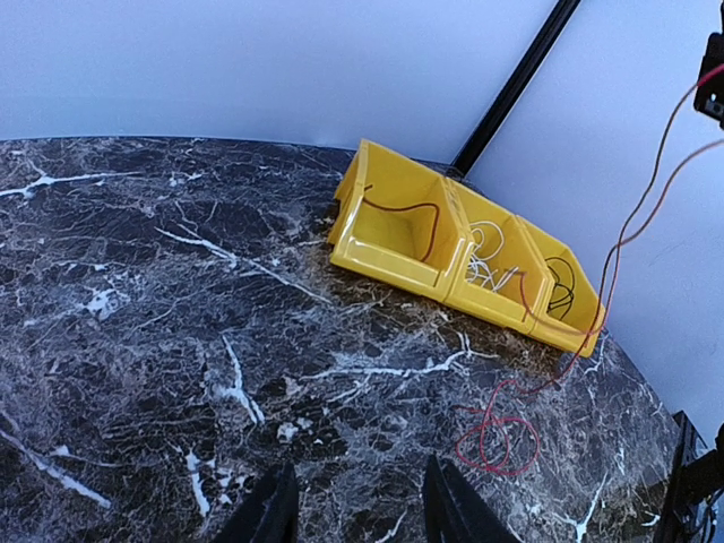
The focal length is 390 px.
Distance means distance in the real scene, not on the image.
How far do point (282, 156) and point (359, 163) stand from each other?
153 millimetres

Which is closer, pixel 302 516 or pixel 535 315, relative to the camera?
pixel 302 516

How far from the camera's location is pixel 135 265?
27.3cm

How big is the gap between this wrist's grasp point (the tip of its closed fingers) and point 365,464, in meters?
0.17

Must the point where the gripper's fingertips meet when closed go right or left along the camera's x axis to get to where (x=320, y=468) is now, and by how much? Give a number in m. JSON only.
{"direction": "left", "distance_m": 0.023}

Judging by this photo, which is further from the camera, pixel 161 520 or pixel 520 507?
pixel 520 507

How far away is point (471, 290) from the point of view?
0.38 m

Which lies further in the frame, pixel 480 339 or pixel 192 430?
pixel 480 339

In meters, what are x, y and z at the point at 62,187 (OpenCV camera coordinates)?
(-0.271, -0.081, 0.287)

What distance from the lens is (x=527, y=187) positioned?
2.504ft

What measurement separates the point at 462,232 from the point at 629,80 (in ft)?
1.85

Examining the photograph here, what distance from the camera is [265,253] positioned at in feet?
1.15

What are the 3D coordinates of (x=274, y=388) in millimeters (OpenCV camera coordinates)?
(-54, 80, 258)

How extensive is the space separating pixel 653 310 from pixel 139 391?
78.9 cm

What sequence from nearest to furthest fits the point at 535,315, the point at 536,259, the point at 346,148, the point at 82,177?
1. the point at 82,177
2. the point at 535,315
3. the point at 536,259
4. the point at 346,148

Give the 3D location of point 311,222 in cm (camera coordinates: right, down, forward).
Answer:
(-4.5, -5.5, 41.8)

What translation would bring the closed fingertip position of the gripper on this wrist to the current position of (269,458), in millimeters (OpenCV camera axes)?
(-54, 61, 127)

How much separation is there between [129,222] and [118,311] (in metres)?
0.10

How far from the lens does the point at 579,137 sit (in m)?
0.66

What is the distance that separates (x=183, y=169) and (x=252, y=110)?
16.3 centimetres

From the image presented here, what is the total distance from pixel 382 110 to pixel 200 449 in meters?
0.59

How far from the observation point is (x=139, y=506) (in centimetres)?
16.3

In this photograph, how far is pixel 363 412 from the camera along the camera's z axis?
27.5cm

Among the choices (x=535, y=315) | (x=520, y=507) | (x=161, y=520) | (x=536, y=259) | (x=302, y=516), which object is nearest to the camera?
(x=161, y=520)

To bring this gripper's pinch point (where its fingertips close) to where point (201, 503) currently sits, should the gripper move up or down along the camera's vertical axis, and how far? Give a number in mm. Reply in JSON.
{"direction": "down", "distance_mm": 75}

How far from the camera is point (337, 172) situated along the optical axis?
0.53m

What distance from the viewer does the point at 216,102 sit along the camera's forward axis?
455mm
